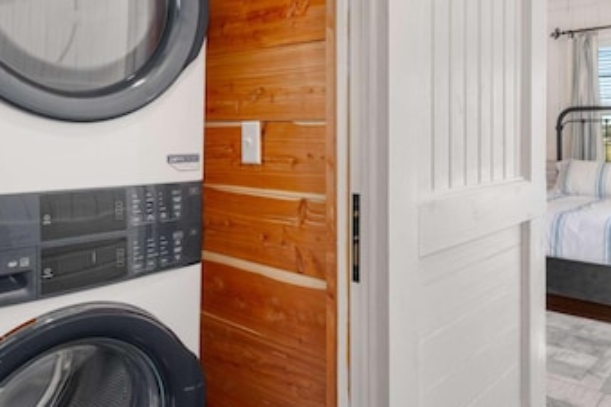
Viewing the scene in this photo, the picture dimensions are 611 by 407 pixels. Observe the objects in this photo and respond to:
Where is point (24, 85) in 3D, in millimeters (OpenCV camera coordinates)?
(-456, -195, 901)

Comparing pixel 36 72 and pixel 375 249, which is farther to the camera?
pixel 375 249

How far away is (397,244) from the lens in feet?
3.89

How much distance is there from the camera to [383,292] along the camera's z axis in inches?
46.7

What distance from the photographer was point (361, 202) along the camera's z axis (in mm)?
1200

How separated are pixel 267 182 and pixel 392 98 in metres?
0.43

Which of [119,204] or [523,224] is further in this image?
[523,224]

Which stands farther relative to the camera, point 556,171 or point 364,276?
point 556,171

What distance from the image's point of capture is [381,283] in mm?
1189

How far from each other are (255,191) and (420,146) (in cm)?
46

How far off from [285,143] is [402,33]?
15.7 inches

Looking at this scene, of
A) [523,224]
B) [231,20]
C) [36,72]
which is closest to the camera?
[36,72]

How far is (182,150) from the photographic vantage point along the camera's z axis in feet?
3.78

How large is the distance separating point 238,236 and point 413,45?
69cm

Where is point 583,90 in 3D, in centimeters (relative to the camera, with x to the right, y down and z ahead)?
(278, -113, 517)

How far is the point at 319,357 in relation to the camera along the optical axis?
1.33 metres

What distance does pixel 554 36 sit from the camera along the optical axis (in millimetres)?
5326

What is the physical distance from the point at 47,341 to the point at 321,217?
0.60 metres

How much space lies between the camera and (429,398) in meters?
1.39

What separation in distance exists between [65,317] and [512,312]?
1.34m

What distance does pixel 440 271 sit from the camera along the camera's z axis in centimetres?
139

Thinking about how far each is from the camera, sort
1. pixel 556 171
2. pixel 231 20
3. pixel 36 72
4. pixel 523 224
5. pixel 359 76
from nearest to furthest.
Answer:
1. pixel 36 72
2. pixel 359 76
3. pixel 231 20
4. pixel 523 224
5. pixel 556 171

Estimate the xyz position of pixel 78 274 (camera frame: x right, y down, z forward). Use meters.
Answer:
(-0.40, 0.12, 1.01)
